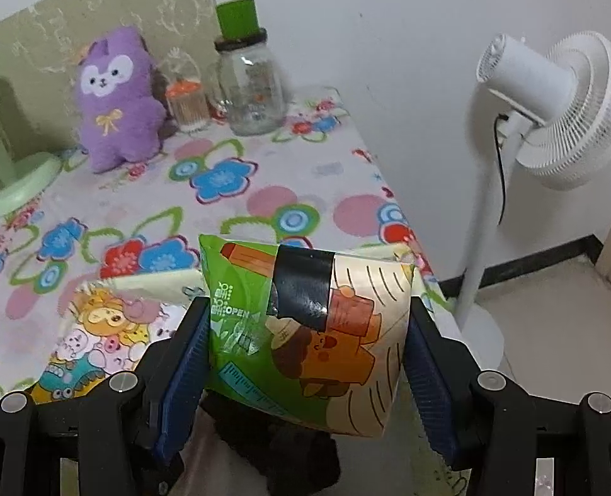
### Between the spot at (599, 46) and the spot at (397, 145), which is nearer the lens?
the spot at (599, 46)

### Is it the white floor fan at pixel (556, 111) or the spot at (579, 215) that's farther from the camera?
the spot at (579, 215)

### Please tell me the depth of the spot at (201, 121) as seen from the camera. No need to be exact. Write numbers in words.
twenty-three inches

### What's the z-distance of the spot at (50, 383) from the camera? No need to be exact. Write numbers in words.
five inches

### From the camera's point of view, is the spot at (540, 32) more than 40 inches away? Write 1 for yes and 0 for no.
0

### What's the distance to the spot at (16, 190) from the camera position? No need to be exact. Write numbers in words.
twenty inches

### In the actual world, the white floor fan at pixel (556, 111) is how far from the spot at (599, 46)? No need to be exact. Write numbers in words.
six inches

